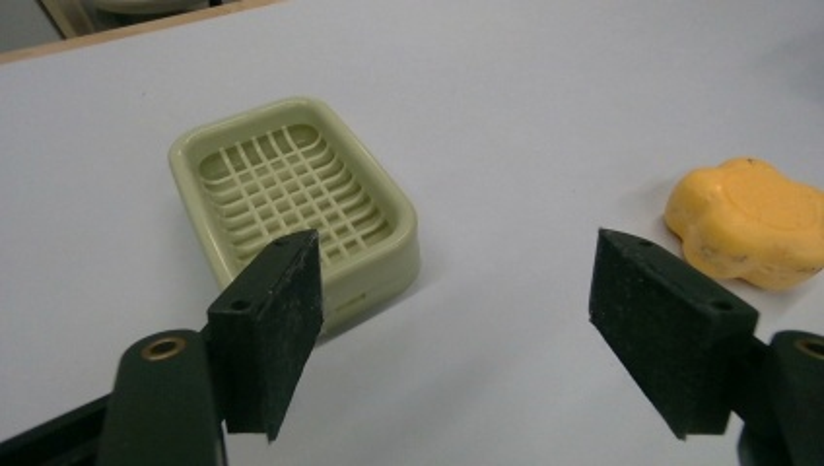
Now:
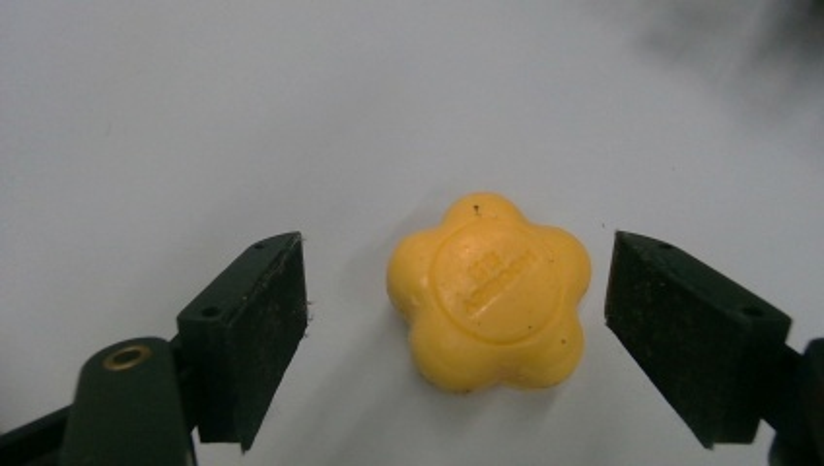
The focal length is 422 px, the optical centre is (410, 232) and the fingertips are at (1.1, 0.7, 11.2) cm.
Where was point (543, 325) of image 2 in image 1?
[807, 227]
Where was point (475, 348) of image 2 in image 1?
[757, 227]
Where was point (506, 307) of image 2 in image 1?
[780, 209]
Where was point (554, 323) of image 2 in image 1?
[813, 229]
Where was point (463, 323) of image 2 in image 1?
[749, 211]
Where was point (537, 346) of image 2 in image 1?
[803, 236]
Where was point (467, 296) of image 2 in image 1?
[750, 199]
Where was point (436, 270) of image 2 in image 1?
[727, 183]
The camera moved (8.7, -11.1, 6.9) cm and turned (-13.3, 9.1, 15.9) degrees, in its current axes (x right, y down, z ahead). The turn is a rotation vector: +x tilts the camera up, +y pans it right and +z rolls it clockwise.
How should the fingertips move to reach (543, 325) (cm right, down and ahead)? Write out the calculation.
Match in image 1: (807, 227)
Lens distortion: small
Corrected for the turn = (807, 227) rotated by (13.3, -9.1, -15.9) degrees = (687, 41)
Shift in y = 41 - 325 = -284 px
Pixels from centre = 41 - 232 = -191 px
Depth = (focal length * move down - pixels from centre * move ahead) / shift = (422 * (-11.1) - (-191) * 6.9) / (-284) = (-4684.2 - (-1317.9)) / (-284) = -3366.3 / (-284) = 11.9 cm
Right of the camera = (x - centre x) * depth / focal length = (543 - 410) * 11.9 / 422 = 3.8 cm
Down from the camera = (y - centre y) * depth / focal length = (325 - 232) * 11.9 / 422 = 2.6 cm
Offset = (right, down, depth) - fingertips = (3.8, 2.6, 11.9) - (1.1, 0.7, 11.2) = (2.7, 1.9, 0.7) cm
Would closing now pinch that exact spot? no
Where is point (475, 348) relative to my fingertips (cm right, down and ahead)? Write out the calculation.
Match in image 1: (757, 227)
Lens distortion: small
Corrected for the turn = (757, 227) rotated by (13.3, -9.1, -15.9) degrees = (646, 52)
Shift in y = 52 - 348 = -296 px
Pixels from centre = 52 - 232 = -180 px
Depth = (focal length * move down - pixels from centre * move ahead) / shift = (422 * (-11.1) - (-180) * 6.9) / (-296) = (-4684.2 - (-1242)) / (-296) = -3442.2 / (-296) = 11.6 cm
Right of the camera = (x - centre x) * depth / focal length = (475 - 410) * 11.6 / 422 = 1.8 cm
Down from the camera = (y - centre y) * depth / focal length = (348 - 232) * 11.6 / 422 = 3.2 cm
Offset = (right, down, depth) - fingertips = (1.8, 3.2, 11.6) - (1.1, 0.7, 11.2) = (0.7, 2.5, 0.4) cm
Would closing now pinch that exact spot? no
